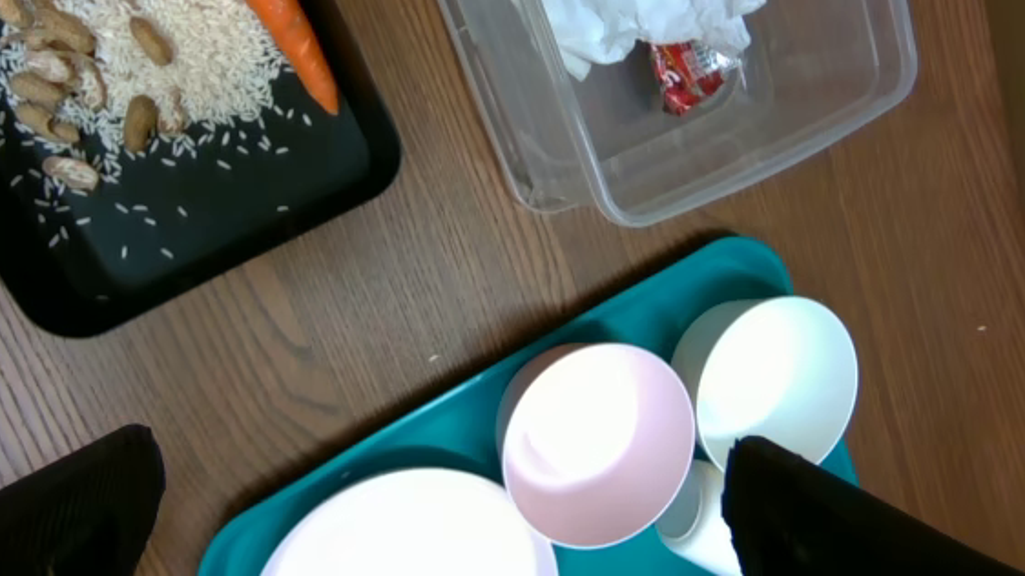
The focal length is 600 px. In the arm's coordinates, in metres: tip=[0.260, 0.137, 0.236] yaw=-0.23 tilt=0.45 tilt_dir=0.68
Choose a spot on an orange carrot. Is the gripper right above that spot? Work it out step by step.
Orange carrot: at (283, 19)
Going straight down, the gripper lands at: (320, 264)
Gap right in the picture ≈ -0.018 m
Gap up in the picture ≈ 0.124 m
Picture right, in the arm's axes = (cos(yaw), sin(yaw)) = (cos(-0.23), sin(-0.23)) = (0.974, -0.228)
Picture up, in the arm's axes = (-sin(yaw), cos(yaw)) = (0.228, 0.974)
Move = gap right * picture right + gap up * picture up = -0.018 * (0.974, -0.228) + 0.124 * (0.228, 0.974) = (0.011, 0.125) m
Goal = tip + move = (0.260, 0.137) + (0.011, 0.125) = (0.271, 0.262) m
Distance to move = sqrt(0.011^2 + 0.125^2) = 0.125 m
Lined up (within 0.02 m)? 0.125 >= 0.02, so no
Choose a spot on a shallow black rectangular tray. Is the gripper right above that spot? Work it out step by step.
Shallow black rectangular tray: at (84, 287)
Going straight down, the gripper lands at: (320, 264)
Gap right in the picture ≈ -0.117 m
Gap up in the picture ≈ -0.008 m
Picture right, in the arm's axes = (cos(yaw), sin(yaw)) = (cos(-0.23), sin(-0.23)) = (0.974, -0.228)
Picture up, in the arm's axes = (-sin(yaw), cos(yaw)) = (0.228, 0.974)
Move = gap right * picture right + gap up * picture up = -0.117 * (0.974, -0.228) + (-0.008) * (0.228, 0.974) = (-0.116, 0.019) m
Goal = tip + move = (0.260, 0.137) + (-0.116, 0.019) = (0.144, 0.156) m
Distance to move = sqrt((-0.116)^2 + 0.019^2) = 0.118 m
Lined up (within 0.02 m)? 0.118 >= 0.02, so no
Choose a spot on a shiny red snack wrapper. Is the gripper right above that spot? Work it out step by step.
Shiny red snack wrapper: at (692, 68)
Going straight down, the gripper lands at: (320, 264)
Gap right in the picture ≈ 0.206 m
Gap up in the picture ≈ 0.112 m
Picture right, in the arm's axes = (cos(yaw), sin(yaw)) = (cos(-0.23), sin(-0.23)) = (0.974, -0.228)
Picture up, in the arm's axes = (-sin(yaw), cos(yaw)) = (0.228, 0.974)
Move = gap right * picture right + gap up * picture up = 0.206 * (0.974, -0.228) + 0.112 * (0.228, 0.974) = (0.226, 0.062) m
Goal = tip + move = (0.260, 0.137) + (0.226, 0.062) = (0.486, 0.199) m
Distance to move = sqrt(0.226^2 + 0.062^2) = 0.234 m
Lined up (within 0.02 m)? 0.234 >= 0.02, so no
